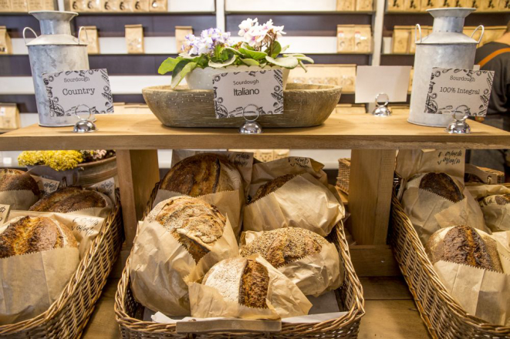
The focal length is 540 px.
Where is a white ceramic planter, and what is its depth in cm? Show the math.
Pixel: (209, 72)
Endpoints: (186, 78), (289, 69)
Apparent span = √((289 − 186)² + (78 − 69)²) = 103 px
True span ≈ 23.0 cm
Depth = focal length × true span ÷ apparent span = 540 × 23.0 ÷ 103 = 120.6 cm
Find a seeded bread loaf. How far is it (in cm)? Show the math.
Pixel: (285, 245)
Endpoints: (241, 250), (327, 241)
Apparent span = √((327 − 241)² + (250 − 241)²) = 86 px
True span ≈ 18.3 cm
Depth = focal length × true span ÷ apparent span = 540 × 18.3 ÷ 86 = 114.9 cm
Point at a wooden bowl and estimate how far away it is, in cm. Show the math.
Pixel: (204, 106)
Endpoints: (150, 108), (336, 103)
Apparent span = √((336 − 150)² + (108 − 103)²) = 186 px
True span ≈ 40.9 cm
Depth = focal length × true span ÷ apparent span = 540 × 40.9 ÷ 186 = 118.7 cm
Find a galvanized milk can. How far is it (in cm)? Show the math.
Pixel: (439, 55)
Endpoints: (417, 123), (457, 8)
Apparent span = √((457 − 417)² + (123 − 8)²) = 122 px
True span ≈ 26.5 cm
Depth = focal length × true span ÷ apparent span = 540 × 26.5 ÷ 122 = 117.3 cm
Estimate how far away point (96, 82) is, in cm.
116.6
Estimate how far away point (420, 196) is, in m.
1.316
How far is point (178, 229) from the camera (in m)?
1.104
